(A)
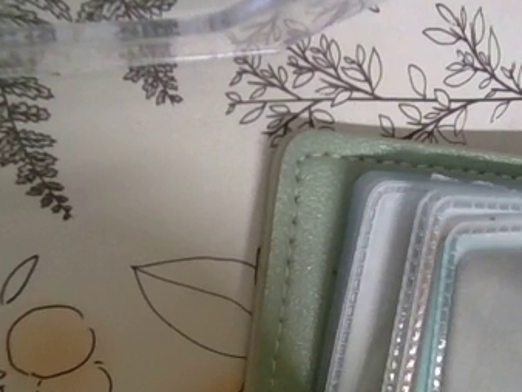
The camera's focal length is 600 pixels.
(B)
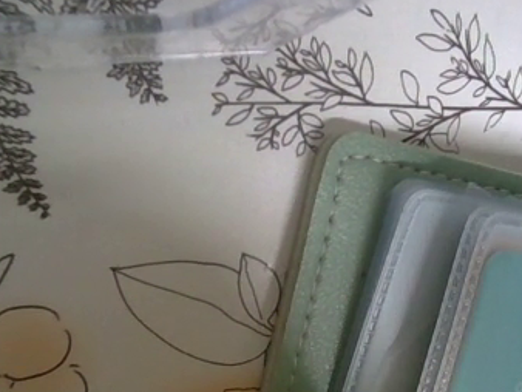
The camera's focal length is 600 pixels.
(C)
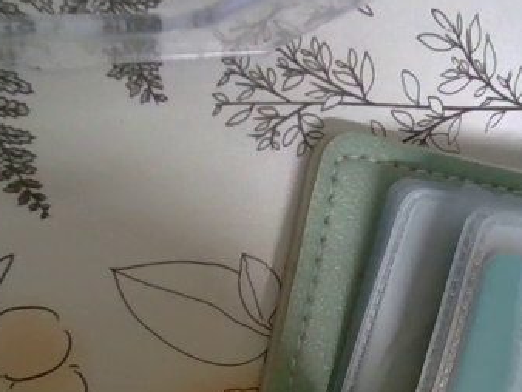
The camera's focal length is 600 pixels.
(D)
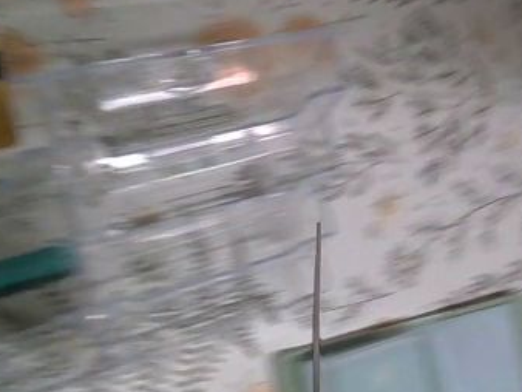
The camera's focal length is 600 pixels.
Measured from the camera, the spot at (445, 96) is 0.35 metres away.
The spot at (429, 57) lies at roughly 0.35 metres from the camera.
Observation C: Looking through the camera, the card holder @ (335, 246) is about 0.09 metres away.
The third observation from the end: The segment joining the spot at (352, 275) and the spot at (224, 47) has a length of 0.04 metres.
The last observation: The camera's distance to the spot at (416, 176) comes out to 0.33 metres.
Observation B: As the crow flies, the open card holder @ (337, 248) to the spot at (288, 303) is 0.01 metres.
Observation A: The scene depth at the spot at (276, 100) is 0.08 metres.
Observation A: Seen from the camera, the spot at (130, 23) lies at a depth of 0.07 metres.
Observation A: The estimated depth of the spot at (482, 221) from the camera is 0.08 metres.
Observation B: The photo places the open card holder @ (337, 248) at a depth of 0.09 metres.
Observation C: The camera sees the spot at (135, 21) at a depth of 0.07 metres.
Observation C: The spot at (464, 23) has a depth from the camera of 0.09 metres.
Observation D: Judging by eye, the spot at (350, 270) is 0.31 metres from the camera.
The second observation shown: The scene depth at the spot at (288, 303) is 0.09 metres.
